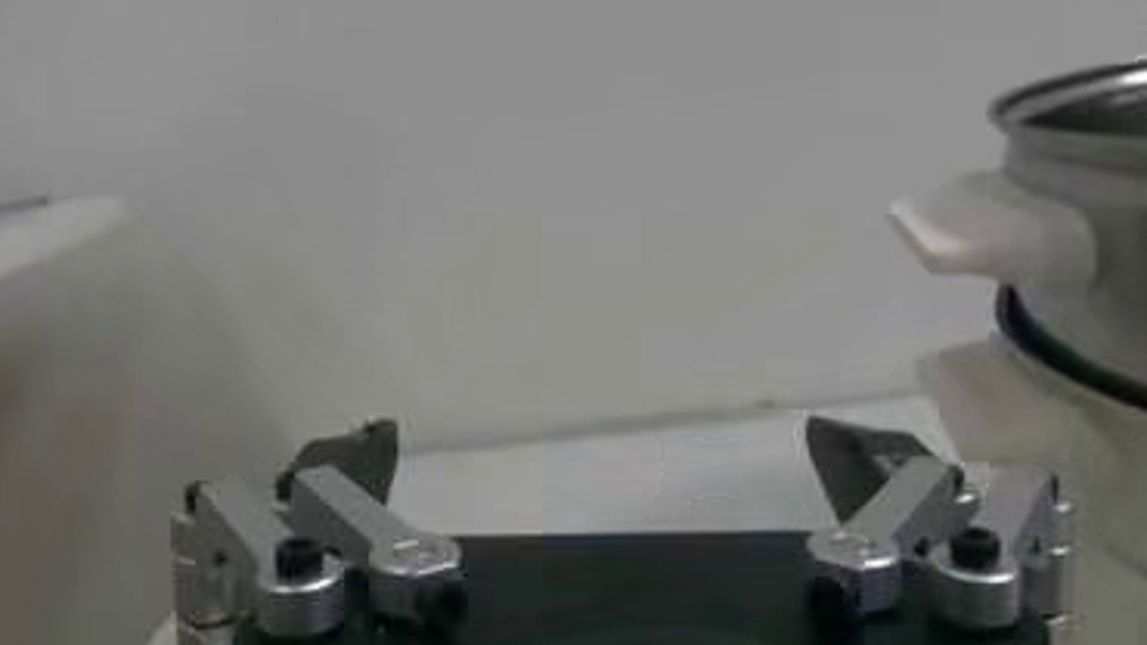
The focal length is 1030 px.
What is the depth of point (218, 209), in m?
0.691
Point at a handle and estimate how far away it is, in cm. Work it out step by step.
Pixel: (981, 227)
Edges: (890, 210), (1092, 243)
Apparent size = sqrt((1092 - 890)**2 + (243 - 210)**2) = 205 px
Real size ~ 6.1 cm
Depth = focal length * real size / apparent size = 1030 * 6.1 / 205 = 30.6 cm
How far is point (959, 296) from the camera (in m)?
0.663
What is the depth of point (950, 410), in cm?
32.5
